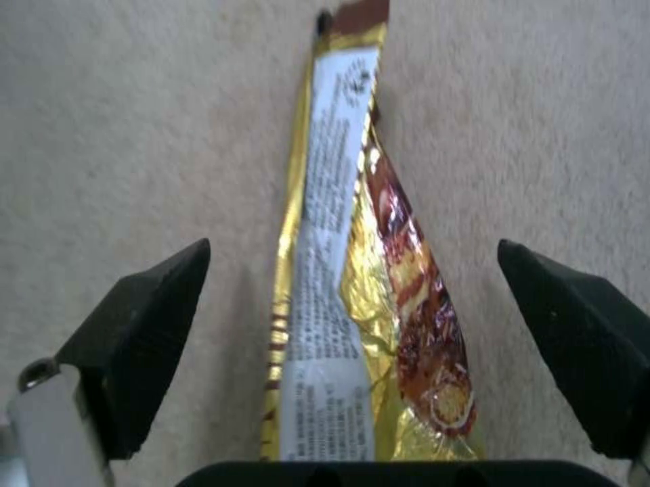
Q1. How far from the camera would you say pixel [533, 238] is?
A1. 14.6cm

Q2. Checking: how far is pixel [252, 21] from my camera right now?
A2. 17.4cm

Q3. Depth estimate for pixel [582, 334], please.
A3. 8.5cm

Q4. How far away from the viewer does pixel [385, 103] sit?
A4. 16.2cm

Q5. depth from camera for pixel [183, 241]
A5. 14.8cm

